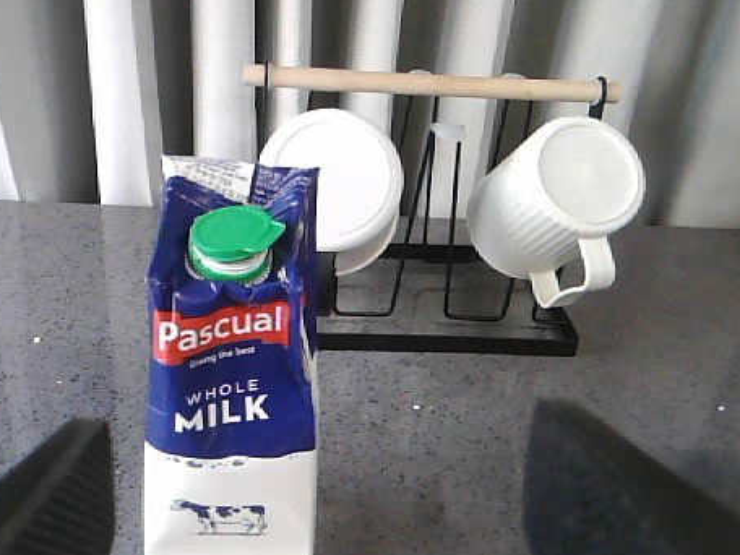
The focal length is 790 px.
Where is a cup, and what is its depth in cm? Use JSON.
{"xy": [550, 205], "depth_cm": 45.6}
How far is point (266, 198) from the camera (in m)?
0.32
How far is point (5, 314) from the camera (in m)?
0.56
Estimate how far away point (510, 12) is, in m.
0.62
